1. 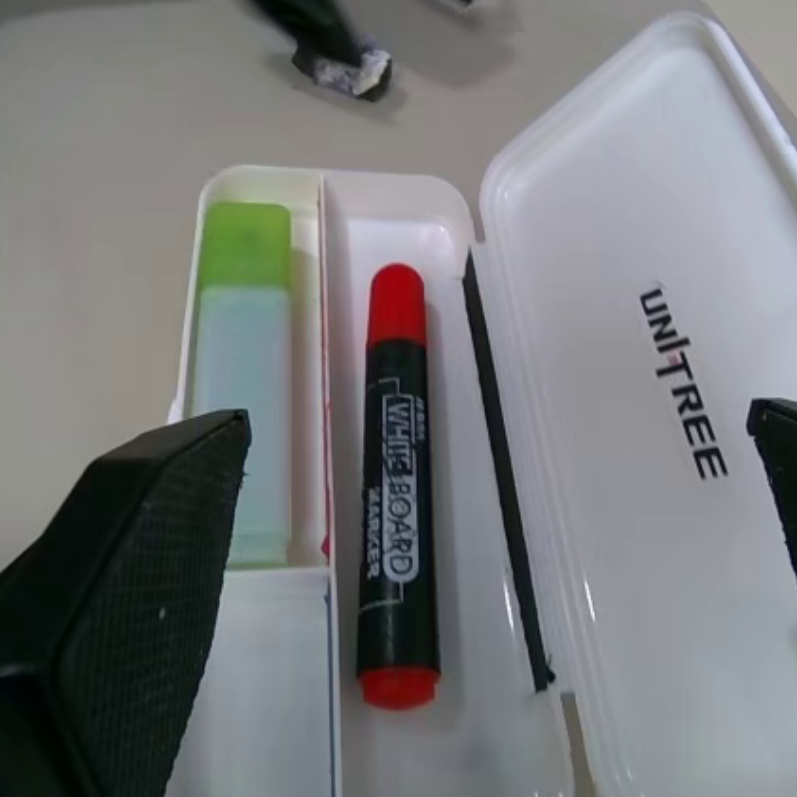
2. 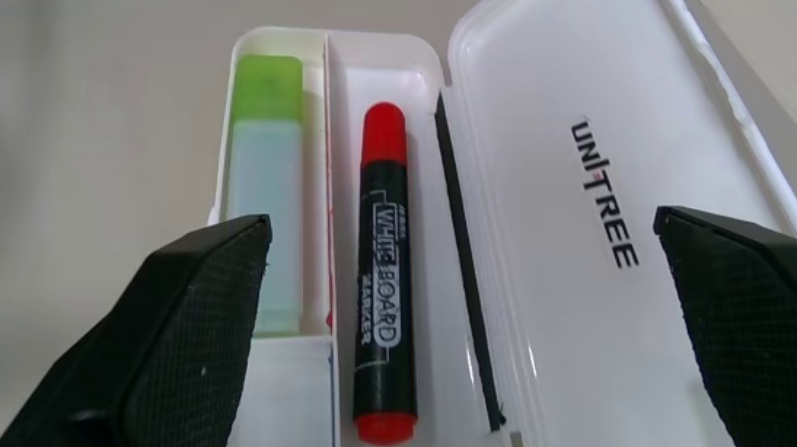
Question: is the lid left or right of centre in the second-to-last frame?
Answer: Left.

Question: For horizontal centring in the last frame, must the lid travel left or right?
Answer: Right.

